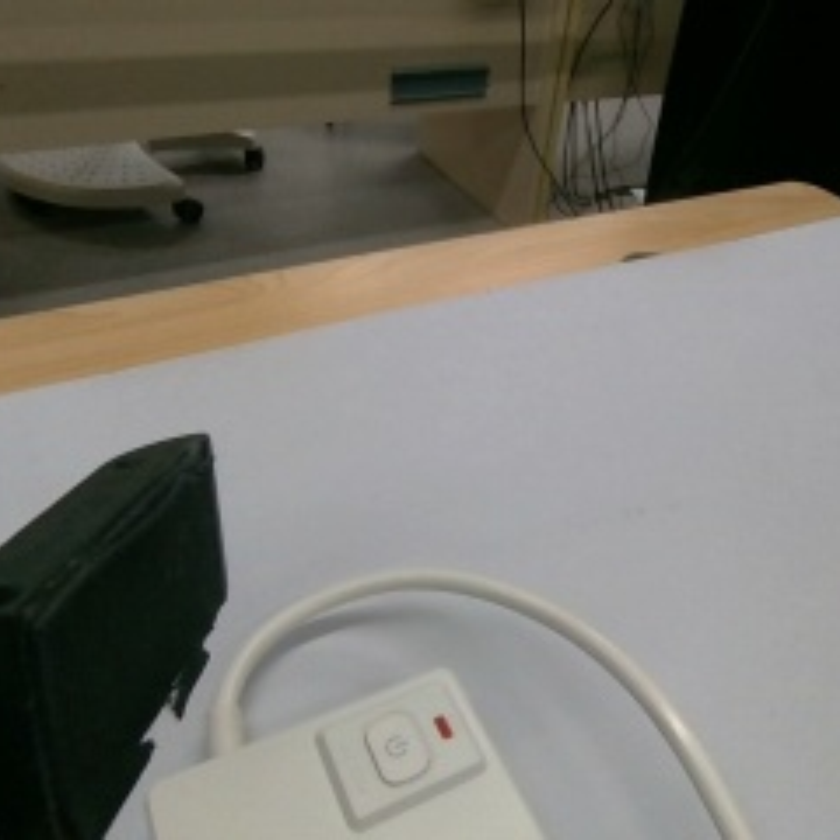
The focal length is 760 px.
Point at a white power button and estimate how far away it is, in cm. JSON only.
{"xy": [393, 736], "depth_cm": 20.1}
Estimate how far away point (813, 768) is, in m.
0.234
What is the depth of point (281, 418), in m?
0.335
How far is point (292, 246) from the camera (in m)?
1.684
